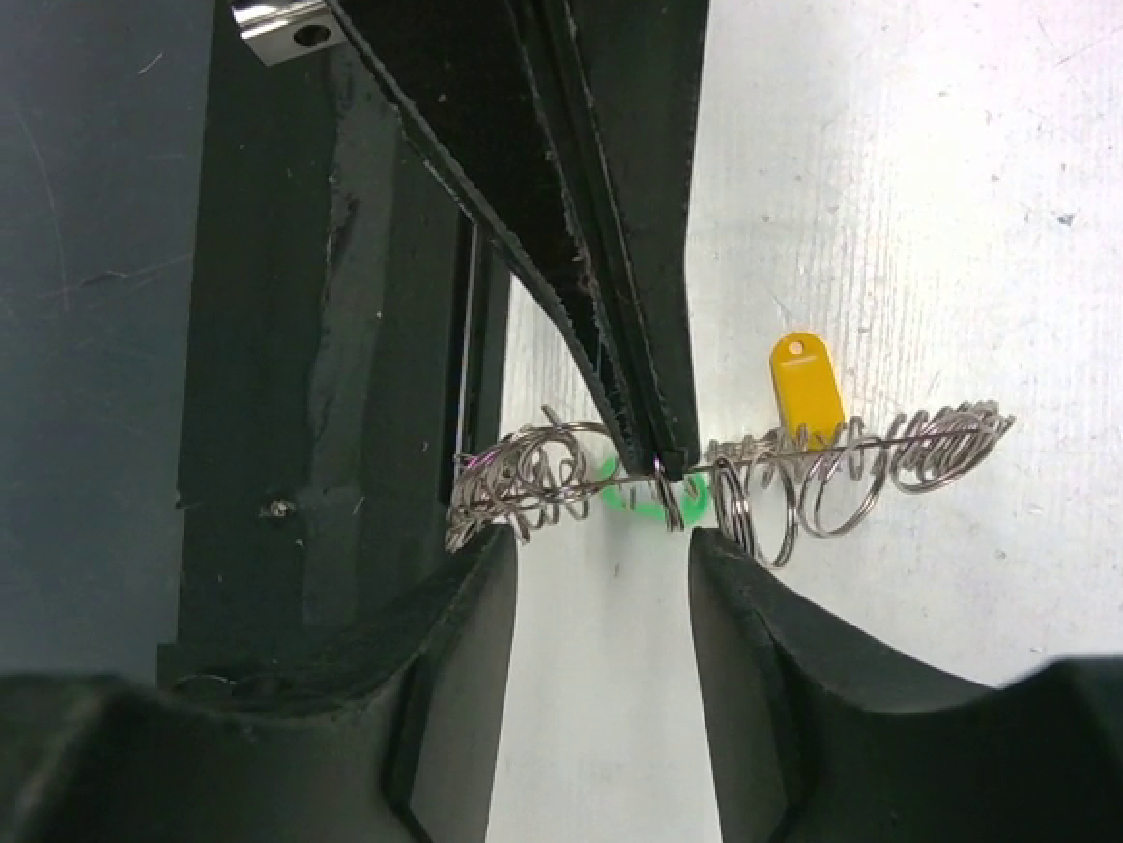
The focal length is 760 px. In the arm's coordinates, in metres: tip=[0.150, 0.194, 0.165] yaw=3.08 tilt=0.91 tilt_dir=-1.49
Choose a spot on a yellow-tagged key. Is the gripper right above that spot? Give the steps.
Yellow-tagged key: at (808, 397)
Where the gripper would land: (679, 503)
Gap right in the picture ≈ 0.052 m
Gap up in the picture ≈ 0.043 m
Picture right, in the arm's axes = (cos(yaw), sin(yaw)) = (cos(3.08), sin(3.08)) = (-0.998, 0.062)
Picture up, in the arm's axes = (-sin(yaw), cos(yaw)) = (-0.062, -0.998)
Move = gap right × picture right + gap up × picture up = 0.052 × (-0.998, 0.062) + 0.043 × (-0.062, -0.998) = (-0.055, -0.040) m
Target = tip + move = (0.150, 0.194) + (-0.055, -0.040) = (0.095, 0.154) m
Distance to move = √((-0.055)² + (-0.040)²) = 0.068 m
Lined up (within 0.02 m)? 0.068 ≥ 0.02, so no
